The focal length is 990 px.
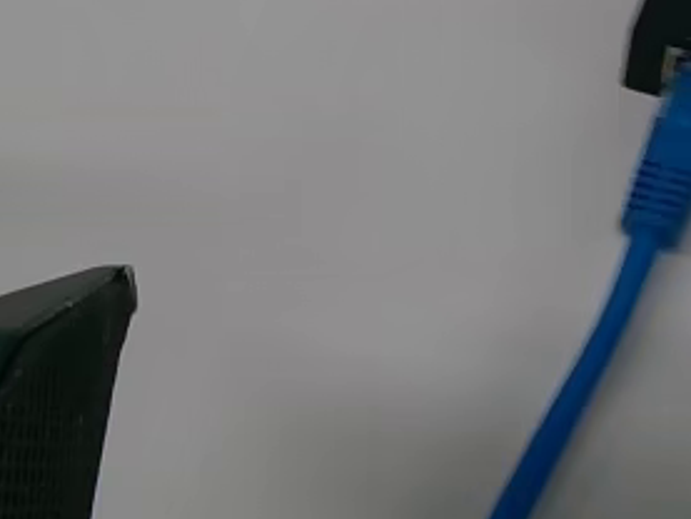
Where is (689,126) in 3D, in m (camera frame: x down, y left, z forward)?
(-0.022, -0.056, 0.157)

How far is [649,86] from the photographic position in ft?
0.564

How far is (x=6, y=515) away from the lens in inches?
2.75

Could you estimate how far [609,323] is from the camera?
0.150 meters

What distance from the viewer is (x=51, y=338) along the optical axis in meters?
0.079

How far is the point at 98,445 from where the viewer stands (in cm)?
9.1

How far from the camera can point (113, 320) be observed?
96 mm

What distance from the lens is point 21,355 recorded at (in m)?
0.073

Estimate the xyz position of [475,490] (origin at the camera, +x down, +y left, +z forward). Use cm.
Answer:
(3.4, -1.9, 14.8)

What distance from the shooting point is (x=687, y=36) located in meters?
0.158

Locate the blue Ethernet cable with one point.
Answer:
(555, 427)
